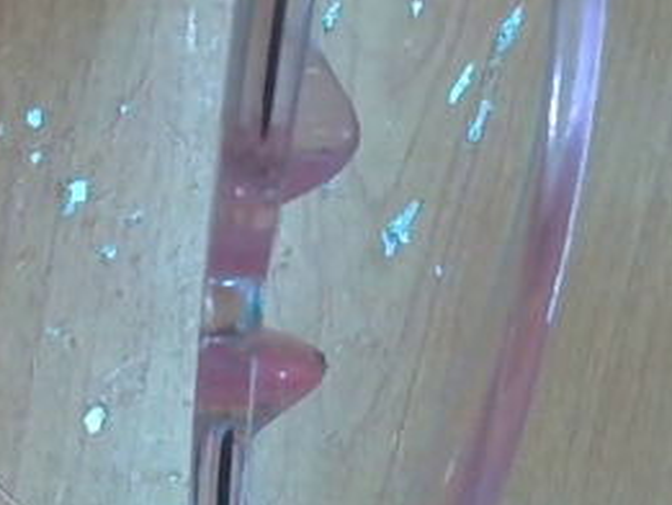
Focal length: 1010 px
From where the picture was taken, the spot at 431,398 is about 22 centimetres away.
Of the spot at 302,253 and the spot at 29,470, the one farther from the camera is the spot at 302,253.
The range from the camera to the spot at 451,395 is 23 centimetres.
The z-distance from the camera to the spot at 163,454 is 19 centimetres.
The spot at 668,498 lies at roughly 27 centimetres from the camera.
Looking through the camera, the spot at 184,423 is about 19 centimetres away.
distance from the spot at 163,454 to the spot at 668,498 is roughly 15 centimetres
